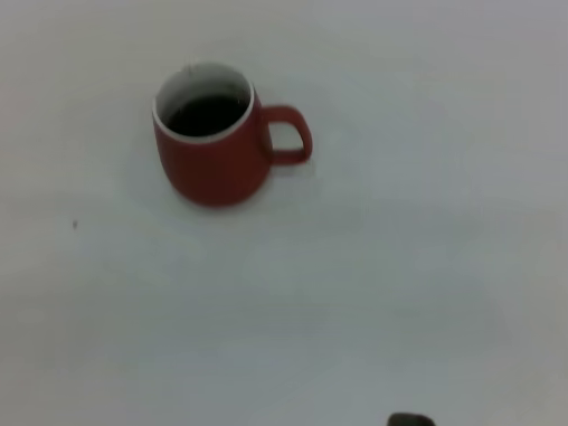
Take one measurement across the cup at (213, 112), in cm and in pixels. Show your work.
Actual size: about 11.7 cm
Opposite edges: (185, 67), (260, 186)
Size in the image = sqrt((260 - 185)^2 + (186 - 67)^2) = 141 px
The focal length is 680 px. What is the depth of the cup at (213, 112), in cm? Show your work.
Depth = focal length * actual size / size in the image = 680 * 11.7 / 141 = 56.4 cm
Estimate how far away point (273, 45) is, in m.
0.67
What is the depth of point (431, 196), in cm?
57.3
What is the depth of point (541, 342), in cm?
50.6
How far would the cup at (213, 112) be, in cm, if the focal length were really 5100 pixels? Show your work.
Depth = focal length * actual size / size in the image = 5100 * 11.7 / 141 = 423.2 cm
